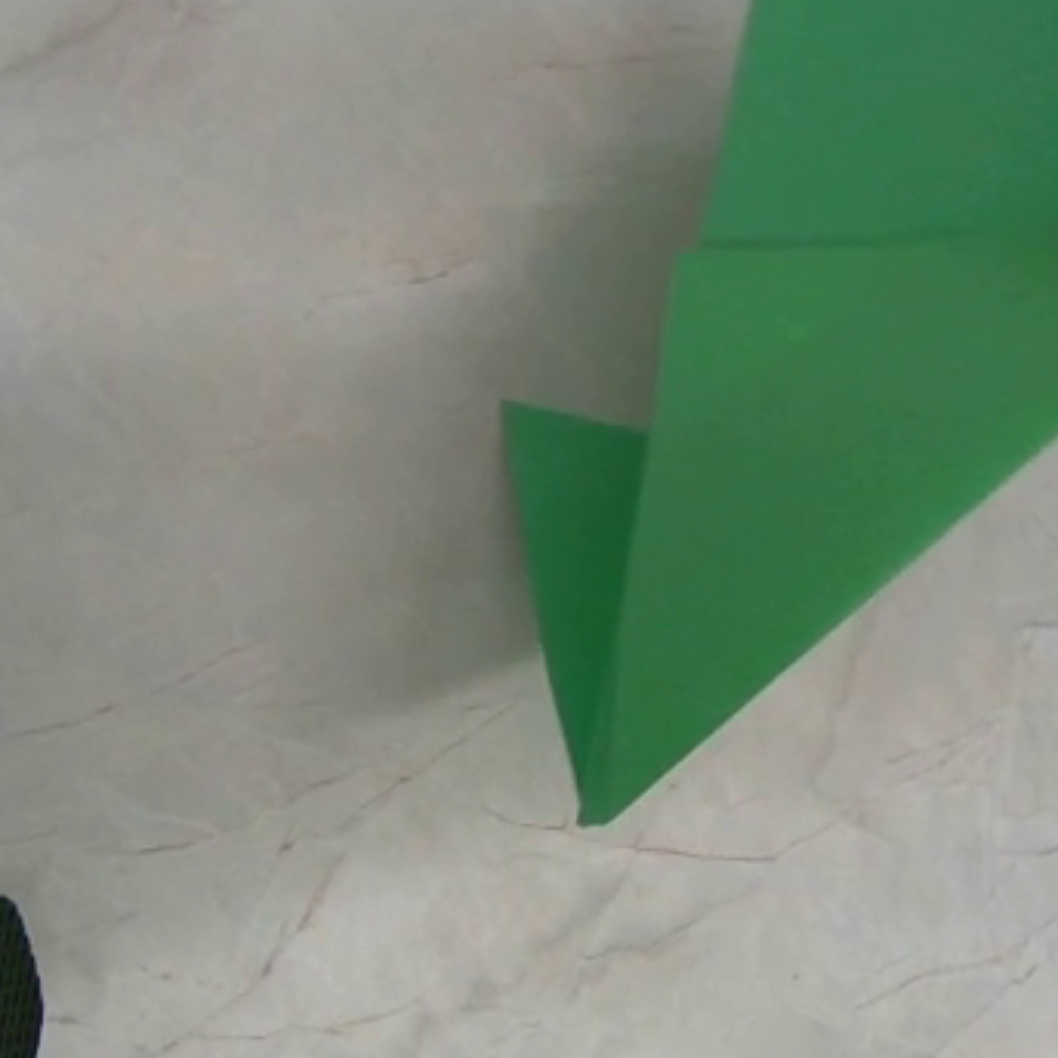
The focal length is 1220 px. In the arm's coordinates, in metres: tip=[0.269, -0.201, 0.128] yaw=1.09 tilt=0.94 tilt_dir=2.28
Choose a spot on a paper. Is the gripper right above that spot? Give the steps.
Paper: pixel (886, 374)
Spot straight below the gripper: (236, 986)
Offset right in the picture ≈ 0.070 m
Offset up in the picture ≈ 0.083 m
Picture right, in the arm's axes = (cos(yaw), sin(yaw)) = (cos(1.09), sin(1.09)) = (0.462, 0.887)
Picture up, in the arm's axes = (-sin(yaw), cos(yaw)) = (-0.887, 0.462)
Move = offset right * picture right + offset up * picture up = 0.070 * (0.462, 0.887) + 0.083 * (-0.887, 0.462) = (-0.041, 0.100) m
New position = tip + move = (0.269, -0.201) + (-0.041, 0.100) = (0.228, -0.101) m
Distance to move = sqrt((-0.041)^2 + 0.100^2) = 0.108 m
Lined up (within 0.02 m)? 0.108 >= 0.02, so no
